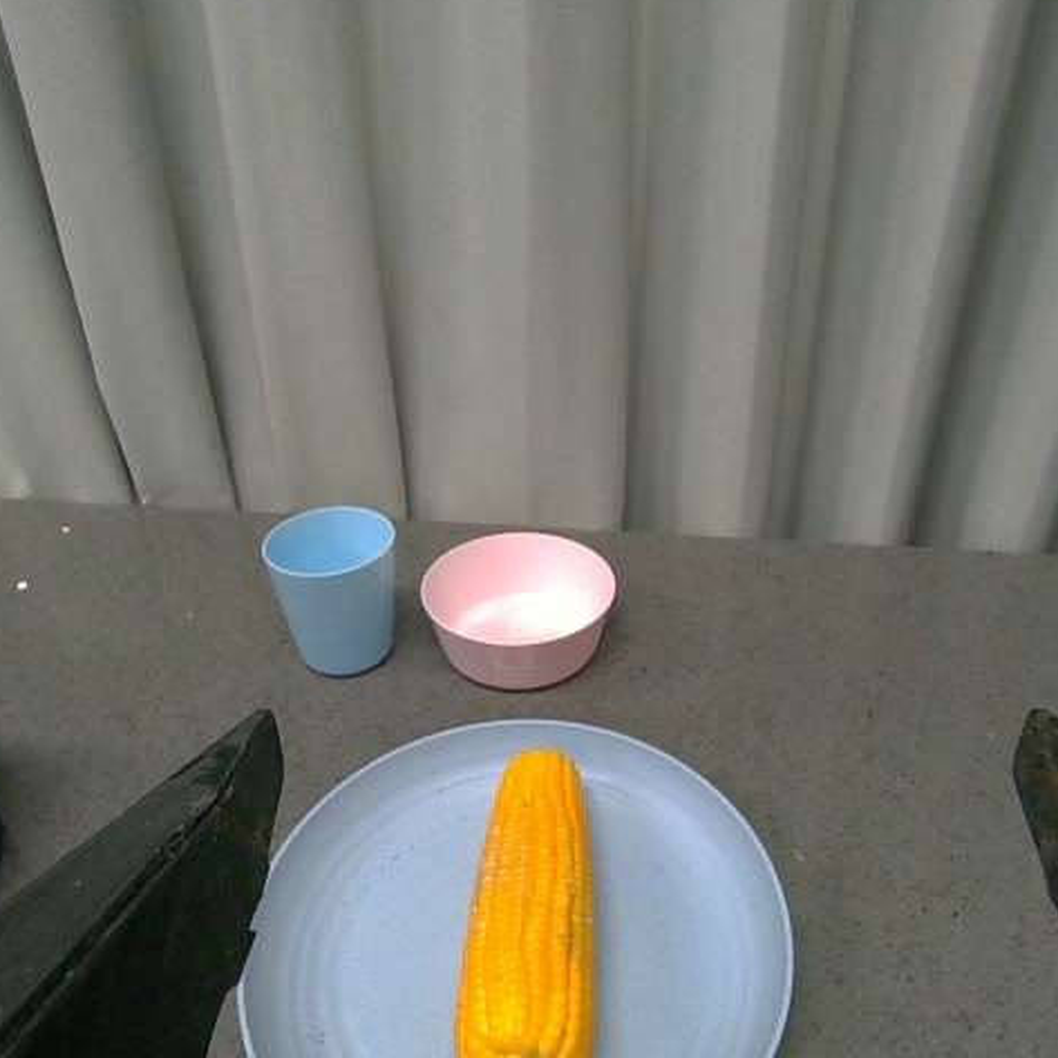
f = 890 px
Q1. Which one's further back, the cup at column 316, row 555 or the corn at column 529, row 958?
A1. cup

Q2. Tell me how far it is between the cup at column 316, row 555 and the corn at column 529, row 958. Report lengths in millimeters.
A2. 313

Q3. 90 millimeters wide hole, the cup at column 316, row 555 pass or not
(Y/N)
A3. Y

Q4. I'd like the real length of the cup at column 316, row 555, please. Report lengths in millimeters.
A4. 105

